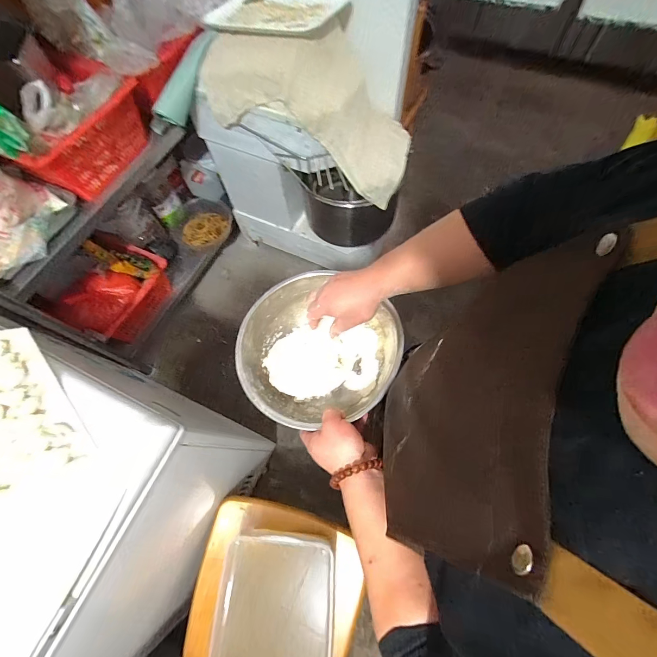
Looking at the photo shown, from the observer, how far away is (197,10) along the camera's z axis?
38.68 inches

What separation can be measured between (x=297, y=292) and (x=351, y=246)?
891 millimetres

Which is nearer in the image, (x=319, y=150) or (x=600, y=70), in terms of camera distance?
(x=319, y=150)

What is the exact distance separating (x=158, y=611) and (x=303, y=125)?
1.420 meters

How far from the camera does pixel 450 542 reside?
0.207 m

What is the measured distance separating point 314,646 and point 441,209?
6.423 feet

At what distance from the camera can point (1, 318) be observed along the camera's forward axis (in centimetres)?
91.4

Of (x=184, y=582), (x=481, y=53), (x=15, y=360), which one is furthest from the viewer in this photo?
(x=481, y=53)

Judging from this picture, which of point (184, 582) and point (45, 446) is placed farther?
point (184, 582)

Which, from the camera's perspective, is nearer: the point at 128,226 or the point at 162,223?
the point at 128,226

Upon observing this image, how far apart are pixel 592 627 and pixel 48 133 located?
52.69 inches

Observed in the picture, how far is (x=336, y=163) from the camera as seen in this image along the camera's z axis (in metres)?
1.075

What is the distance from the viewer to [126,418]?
0.516 meters

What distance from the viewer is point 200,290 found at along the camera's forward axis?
1679 millimetres

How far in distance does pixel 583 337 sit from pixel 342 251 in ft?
4.416

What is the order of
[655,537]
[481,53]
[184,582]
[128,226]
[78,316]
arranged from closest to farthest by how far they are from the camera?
[655,537]
[184,582]
[78,316]
[128,226]
[481,53]

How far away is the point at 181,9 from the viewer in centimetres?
97.3

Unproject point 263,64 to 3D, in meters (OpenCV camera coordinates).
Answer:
(-0.177, -0.719, 0.879)

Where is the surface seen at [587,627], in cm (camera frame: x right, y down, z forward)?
(11.4, 13.2, 14.2)

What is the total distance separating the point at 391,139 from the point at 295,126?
32.7 centimetres

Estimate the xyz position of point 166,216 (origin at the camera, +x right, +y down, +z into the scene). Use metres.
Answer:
(-0.783, -0.539, 1.557)

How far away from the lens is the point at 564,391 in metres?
0.183

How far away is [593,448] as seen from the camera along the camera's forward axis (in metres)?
0.167
